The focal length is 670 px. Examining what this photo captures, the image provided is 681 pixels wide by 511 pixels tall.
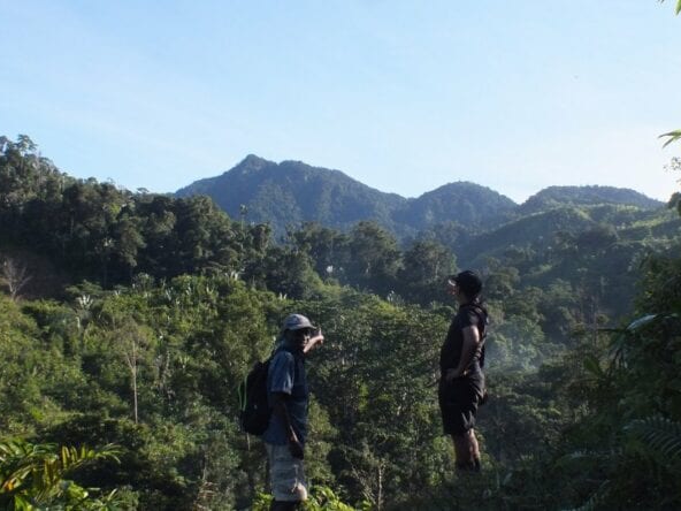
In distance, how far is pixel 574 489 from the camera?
9.19 ft

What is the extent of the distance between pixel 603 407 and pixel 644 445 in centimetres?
92

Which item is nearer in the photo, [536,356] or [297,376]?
[297,376]

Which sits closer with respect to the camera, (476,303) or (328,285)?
(476,303)

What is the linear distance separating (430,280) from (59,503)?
5801cm

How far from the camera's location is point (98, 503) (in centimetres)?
297

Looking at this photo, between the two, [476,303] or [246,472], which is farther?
[246,472]

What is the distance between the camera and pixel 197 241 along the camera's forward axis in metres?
49.8

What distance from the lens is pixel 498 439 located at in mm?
4674

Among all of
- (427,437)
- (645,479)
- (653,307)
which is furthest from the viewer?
(427,437)

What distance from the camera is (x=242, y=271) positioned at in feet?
168

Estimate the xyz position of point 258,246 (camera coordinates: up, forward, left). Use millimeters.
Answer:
(702, 54257, 6680)

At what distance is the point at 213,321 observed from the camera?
1975 cm

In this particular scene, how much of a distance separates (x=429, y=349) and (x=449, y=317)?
5470 millimetres

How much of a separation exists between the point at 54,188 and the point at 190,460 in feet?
123

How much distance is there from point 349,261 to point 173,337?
36.5m

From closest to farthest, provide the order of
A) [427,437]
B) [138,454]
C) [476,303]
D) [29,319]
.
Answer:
[476,303], [138,454], [427,437], [29,319]

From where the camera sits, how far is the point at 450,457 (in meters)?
23.2

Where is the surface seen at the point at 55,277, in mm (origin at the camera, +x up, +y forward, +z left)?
(-1602, 47608, 20339)

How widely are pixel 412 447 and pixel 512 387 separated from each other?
8.80 metres

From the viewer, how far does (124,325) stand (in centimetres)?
3702

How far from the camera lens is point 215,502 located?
17644mm

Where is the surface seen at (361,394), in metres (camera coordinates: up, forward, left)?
(-5.26, 25.38, -0.81)
